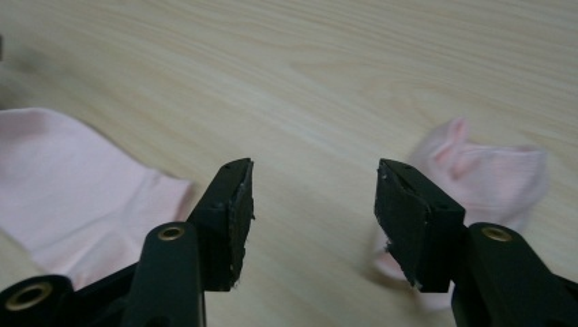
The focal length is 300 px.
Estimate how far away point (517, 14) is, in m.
0.222
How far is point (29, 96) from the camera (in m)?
0.251
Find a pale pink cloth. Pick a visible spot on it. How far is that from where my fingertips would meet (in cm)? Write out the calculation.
Where the fingertips would meet: pixel (311, 180), depth ~ 11.2 cm
Pale pink cloth: pixel (85, 200), depth ~ 19.2 cm
Forward = object depth - fingertip depth = 19.2 - 11.2 = 8.0 cm
Right of the fingertips ~ -14.1 cm
Down from the fingertips ~ 1.8 cm
Straight-line distance = sqrt(forward**2 + right**2 + down**2) = sqrt(8.0**2 + (-14.1)**2 + 1.8**2) = 16.3 cm
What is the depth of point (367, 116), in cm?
19.7
